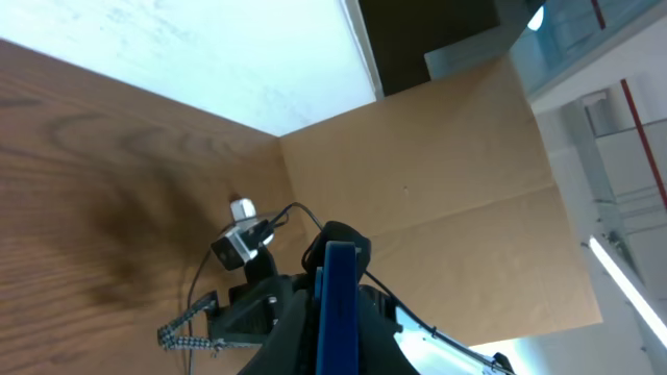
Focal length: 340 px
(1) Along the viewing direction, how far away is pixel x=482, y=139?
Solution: ~991 mm
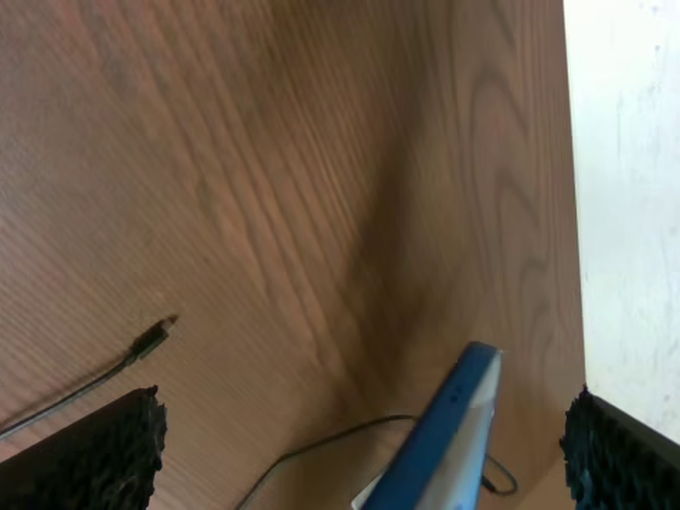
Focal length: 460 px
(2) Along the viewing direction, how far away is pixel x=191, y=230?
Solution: ~298 mm
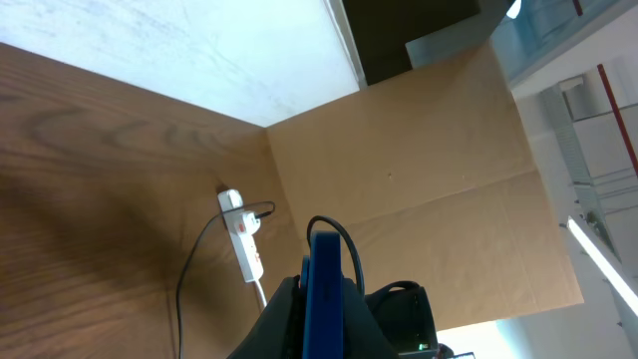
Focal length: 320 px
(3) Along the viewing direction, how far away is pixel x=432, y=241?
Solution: ~1003 mm
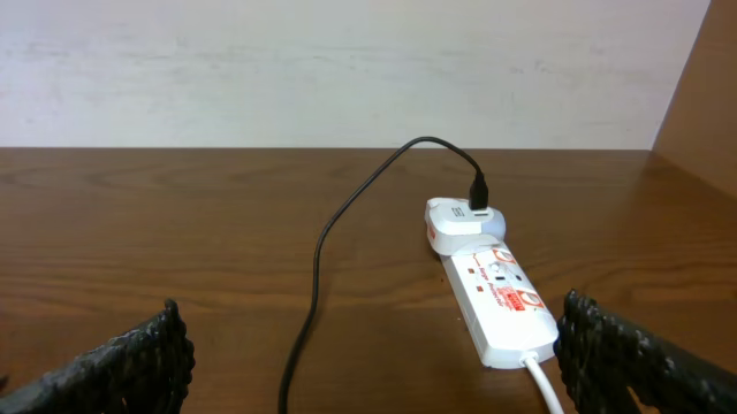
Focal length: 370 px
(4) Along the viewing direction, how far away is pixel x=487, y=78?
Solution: ~584 mm
